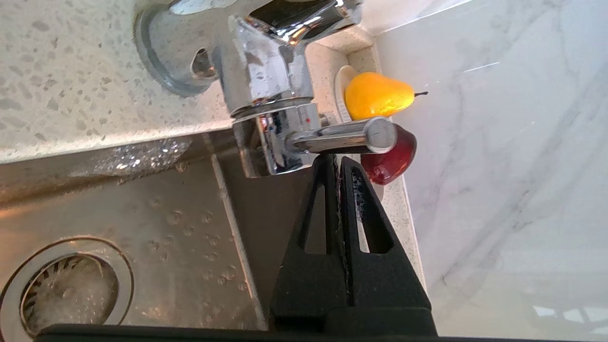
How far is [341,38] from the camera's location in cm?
40.5

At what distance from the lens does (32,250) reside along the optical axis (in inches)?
11.16

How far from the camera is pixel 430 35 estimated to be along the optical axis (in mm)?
446

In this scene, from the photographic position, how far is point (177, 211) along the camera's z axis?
428 millimetres

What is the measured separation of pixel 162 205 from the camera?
40.9 cm

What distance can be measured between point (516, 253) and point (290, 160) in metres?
0.47

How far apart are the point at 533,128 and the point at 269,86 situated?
16.78 inches

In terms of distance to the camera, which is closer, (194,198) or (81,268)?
(81,268)

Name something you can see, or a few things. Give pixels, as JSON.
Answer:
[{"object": "tap lever", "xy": [349, 136]}]

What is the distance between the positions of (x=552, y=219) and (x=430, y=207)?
0.528ft

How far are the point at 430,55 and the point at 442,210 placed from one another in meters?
0.24

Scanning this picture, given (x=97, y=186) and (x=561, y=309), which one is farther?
(x=561, y=309)

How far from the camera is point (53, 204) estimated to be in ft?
1.00

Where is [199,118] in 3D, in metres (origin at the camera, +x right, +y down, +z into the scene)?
(-0.064, -0.034, 0.187)

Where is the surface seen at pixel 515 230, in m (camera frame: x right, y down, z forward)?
(0.312, 0.082, 0.452)

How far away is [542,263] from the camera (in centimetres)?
44.6

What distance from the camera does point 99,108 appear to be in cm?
13.3
